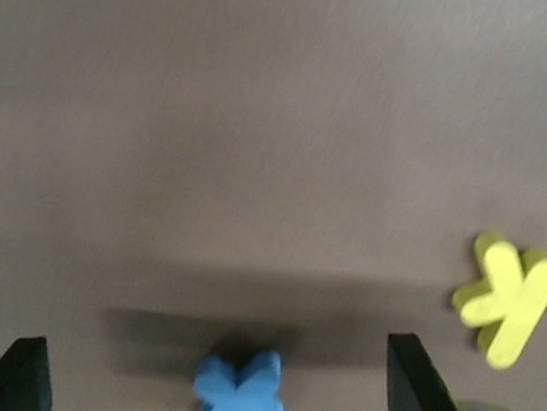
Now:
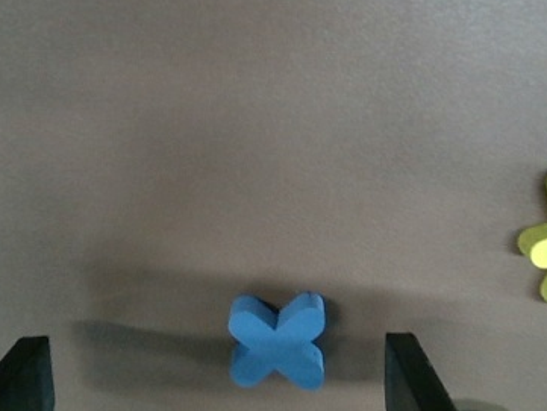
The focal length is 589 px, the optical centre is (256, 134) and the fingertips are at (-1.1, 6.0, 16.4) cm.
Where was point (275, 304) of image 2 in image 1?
[237, 361]
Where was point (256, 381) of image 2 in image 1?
out of view
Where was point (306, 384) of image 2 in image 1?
out of view
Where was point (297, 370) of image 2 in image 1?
out of view
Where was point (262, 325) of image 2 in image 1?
[225, 383]
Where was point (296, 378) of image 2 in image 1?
out of view
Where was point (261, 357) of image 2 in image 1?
out of view
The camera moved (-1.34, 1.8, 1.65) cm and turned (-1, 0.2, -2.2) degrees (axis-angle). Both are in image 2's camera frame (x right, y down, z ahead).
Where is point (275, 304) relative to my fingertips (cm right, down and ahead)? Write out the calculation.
In image 1: (237, 361)
Lens distortion: small
With the camera's turn undone = (237, 361) rotated by (1, -0.2, 2.2) degrees = (227, 348)
Disparity in x = 227 − 275 = -48 px
Pixels from centre = 227 − 256 = -29 px
Depth = (focal length × move right − pixels from centre × move ahead) ÷ disparity = (589 × (-1.34) − (-29) × 1.65) ÷ (-48) = (-789.26 − (-47.85)) ÷ (-48) = -741.41 ÷ (-48) = 15.4 cm
Right of the camera = (x − centre x) × depth ÷ focal length = (275 − 256) × 15.4 ÷ 589 = 0.5 cm
Down from the camera = (y − centre y) × depth ÷ focal length = (304 − 134) × 15.4 ÷ 589 = 4.4 cm
From the fingertips = (right, down, depth) − fingertips = (0.5, 4.4, 15.4) − (-1.1, 6.0, 16.4) = (1.6, -1.6, -1.0) cm
Between the fingers? maybe
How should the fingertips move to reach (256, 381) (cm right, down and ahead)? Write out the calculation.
In image 1: out of view, so can't triangulate
Depth ≈ 15.1 cm
Right of the camera = (x − centre x) × depth ÷ focal length = (256 − 256) × 15.1 ÷ 589 = 0.0 cm
Down from the camera = (y − centre y) × depth ÷ focal length = (381 − 134) × 15.1 ÷ 589 = 6.3 cm
From the fingertips = (right, down, depth) − fingertips = (0.0, 6.3, 15.1) − (-1.1, 6.0, 16.4) = (1.1, 0.3, -1.3) cm
Between the fingers? yes
